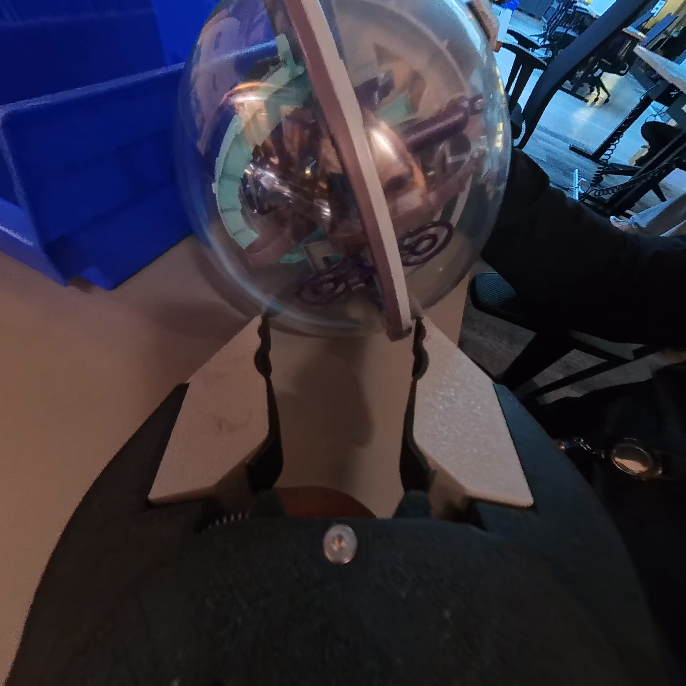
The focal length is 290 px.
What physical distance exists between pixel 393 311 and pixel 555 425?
30.5 centimetres

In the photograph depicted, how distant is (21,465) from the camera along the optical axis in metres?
0.128

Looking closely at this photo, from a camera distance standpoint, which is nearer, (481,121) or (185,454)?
(185,454)

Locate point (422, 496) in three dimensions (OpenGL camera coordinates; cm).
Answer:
(1.6, -3.2, -6.0)

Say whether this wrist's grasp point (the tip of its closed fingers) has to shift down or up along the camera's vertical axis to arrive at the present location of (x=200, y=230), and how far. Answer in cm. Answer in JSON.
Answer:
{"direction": "up", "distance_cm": 2.7}

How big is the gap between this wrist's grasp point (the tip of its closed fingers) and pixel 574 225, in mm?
289

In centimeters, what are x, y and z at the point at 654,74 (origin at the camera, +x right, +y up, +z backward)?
(234.7, 202.6, -217.2)

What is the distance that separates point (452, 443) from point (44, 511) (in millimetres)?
169

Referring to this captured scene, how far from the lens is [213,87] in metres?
0.085

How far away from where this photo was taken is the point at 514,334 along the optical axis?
1.367m

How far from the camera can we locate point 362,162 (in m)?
0.070

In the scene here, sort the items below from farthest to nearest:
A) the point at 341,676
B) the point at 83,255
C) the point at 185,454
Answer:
the point at 83,255 → the point at 185,454 → the point at 341,676

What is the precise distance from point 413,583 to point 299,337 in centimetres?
16.2

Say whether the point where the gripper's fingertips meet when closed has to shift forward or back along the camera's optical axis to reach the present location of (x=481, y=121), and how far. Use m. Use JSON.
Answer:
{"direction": "back", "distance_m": 0.062}

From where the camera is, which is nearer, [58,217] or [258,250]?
[258,250]

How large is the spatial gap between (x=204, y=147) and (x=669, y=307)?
0.415 meters

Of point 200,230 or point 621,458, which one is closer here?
point 200,230

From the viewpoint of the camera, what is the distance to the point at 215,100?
8.5 cm

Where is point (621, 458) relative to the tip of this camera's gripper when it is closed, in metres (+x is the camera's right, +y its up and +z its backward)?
(0.221, -0.106, -0.076)

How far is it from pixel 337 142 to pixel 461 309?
0.207 m

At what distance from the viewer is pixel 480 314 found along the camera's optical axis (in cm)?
138.6

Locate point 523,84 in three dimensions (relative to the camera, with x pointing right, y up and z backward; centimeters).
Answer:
(88.2, 126.5, -140.6)

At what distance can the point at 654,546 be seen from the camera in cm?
19.4

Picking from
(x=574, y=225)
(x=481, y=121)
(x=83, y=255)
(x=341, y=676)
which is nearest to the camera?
(x=341, y=676)

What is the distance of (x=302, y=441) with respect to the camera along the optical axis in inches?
6.37

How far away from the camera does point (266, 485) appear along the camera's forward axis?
7.4 centimetres

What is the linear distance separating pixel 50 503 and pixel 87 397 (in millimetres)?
48
